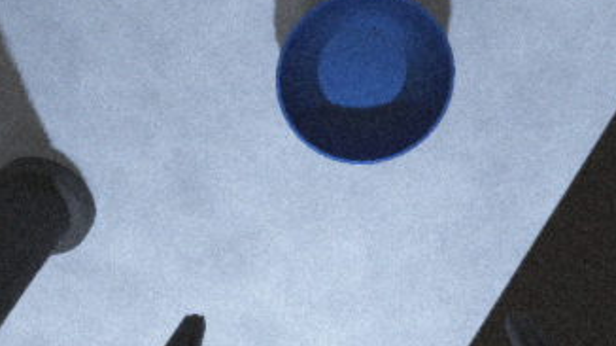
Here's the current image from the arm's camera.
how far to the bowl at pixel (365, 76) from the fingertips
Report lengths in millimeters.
302 millimeters
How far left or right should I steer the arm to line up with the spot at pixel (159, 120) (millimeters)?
138 millimeters left
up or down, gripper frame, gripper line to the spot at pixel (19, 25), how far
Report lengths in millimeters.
13 millimeters up
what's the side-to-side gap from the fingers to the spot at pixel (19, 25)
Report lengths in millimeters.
231 millimeters left
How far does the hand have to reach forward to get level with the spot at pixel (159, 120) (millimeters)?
305 millimeters
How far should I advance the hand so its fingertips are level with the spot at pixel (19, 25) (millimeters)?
306 millimeters
